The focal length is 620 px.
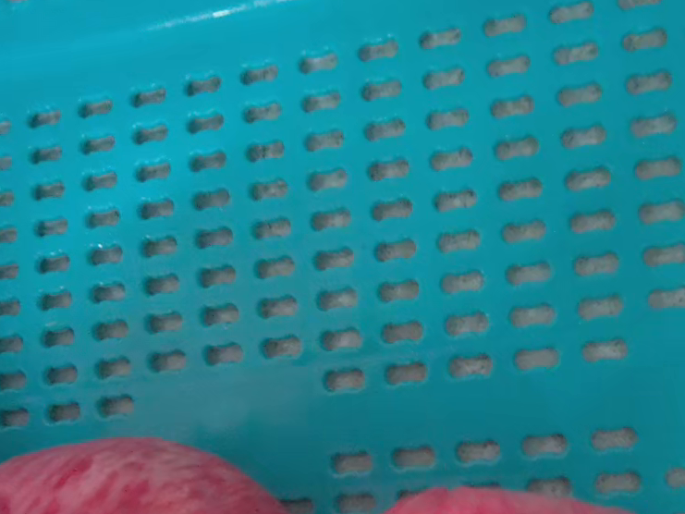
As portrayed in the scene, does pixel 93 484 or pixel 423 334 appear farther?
pixel 423 334

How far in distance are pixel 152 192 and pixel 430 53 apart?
79 mm

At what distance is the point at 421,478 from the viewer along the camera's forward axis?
0.462 ft

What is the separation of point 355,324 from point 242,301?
30mm

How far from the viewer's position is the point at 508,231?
14.5 centimetres

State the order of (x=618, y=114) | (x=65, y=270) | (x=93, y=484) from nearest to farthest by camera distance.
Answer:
(x=93, y=484)
(x=618, y=114)
(x=65, y=270)

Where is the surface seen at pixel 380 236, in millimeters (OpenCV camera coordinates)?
(10, -4, 156)

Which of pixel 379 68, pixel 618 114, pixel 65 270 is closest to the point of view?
pixel 618 114

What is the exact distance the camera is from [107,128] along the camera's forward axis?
0.19m

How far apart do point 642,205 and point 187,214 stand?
11.4 centimetres

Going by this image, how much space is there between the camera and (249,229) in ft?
0.56

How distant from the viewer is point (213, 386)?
0.17 meters

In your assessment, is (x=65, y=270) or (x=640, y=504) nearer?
(x=640, y=504)

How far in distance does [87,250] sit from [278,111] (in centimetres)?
6.1

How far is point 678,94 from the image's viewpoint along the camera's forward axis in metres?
0.13

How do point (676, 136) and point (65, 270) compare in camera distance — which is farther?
point (65, 270)

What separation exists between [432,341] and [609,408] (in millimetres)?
44

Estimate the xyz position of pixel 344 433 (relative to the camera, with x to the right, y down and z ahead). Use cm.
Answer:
(0.1, 4.0, 15.1)

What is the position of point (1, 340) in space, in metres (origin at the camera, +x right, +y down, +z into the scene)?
(-0.089, 0.023, 0.194)

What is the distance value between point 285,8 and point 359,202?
0.05 metres

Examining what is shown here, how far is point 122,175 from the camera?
0.610ft

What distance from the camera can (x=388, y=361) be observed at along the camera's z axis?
14.9cm

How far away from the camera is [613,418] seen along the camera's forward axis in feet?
0.42
